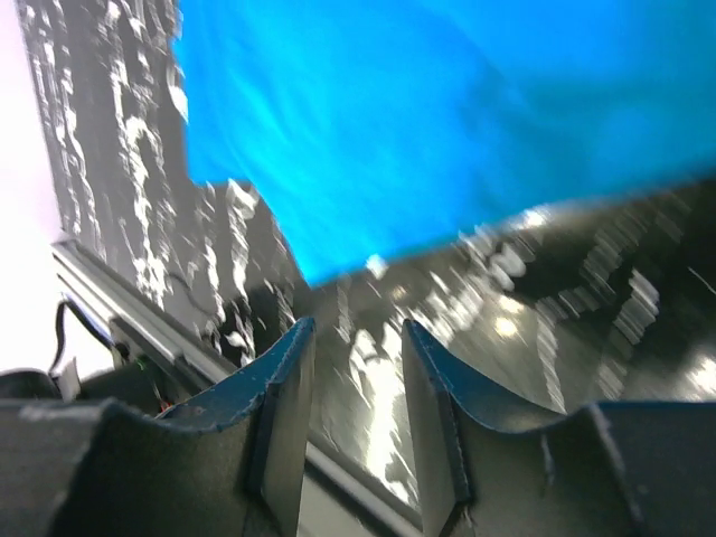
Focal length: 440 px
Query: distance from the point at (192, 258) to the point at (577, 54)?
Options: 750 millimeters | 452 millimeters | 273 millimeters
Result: 273 millimeters
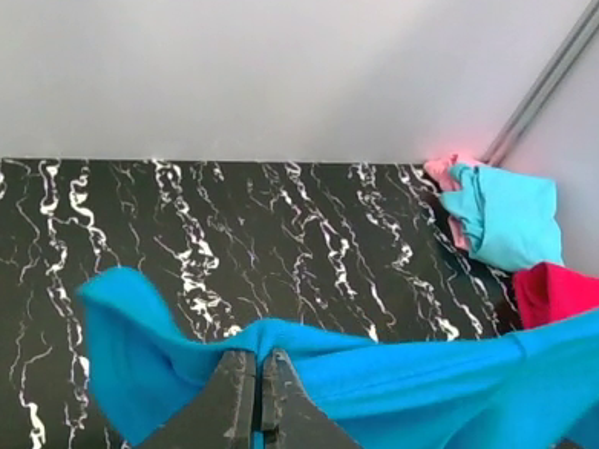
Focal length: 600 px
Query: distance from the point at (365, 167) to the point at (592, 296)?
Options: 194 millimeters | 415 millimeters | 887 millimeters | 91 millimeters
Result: 415 millimeters
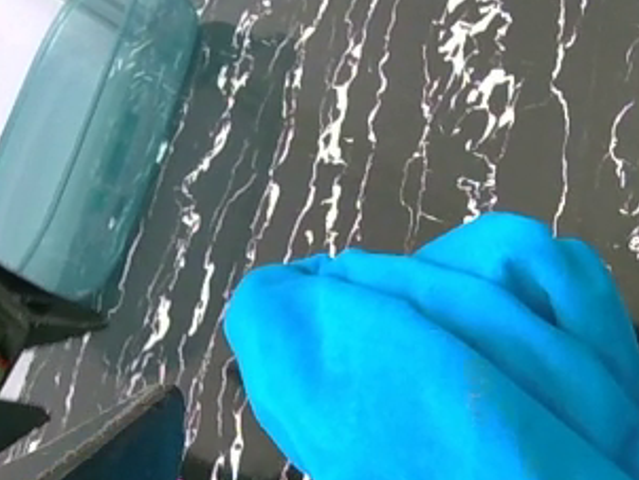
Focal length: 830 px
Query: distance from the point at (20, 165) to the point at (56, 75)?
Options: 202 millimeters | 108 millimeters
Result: 108 millimeters
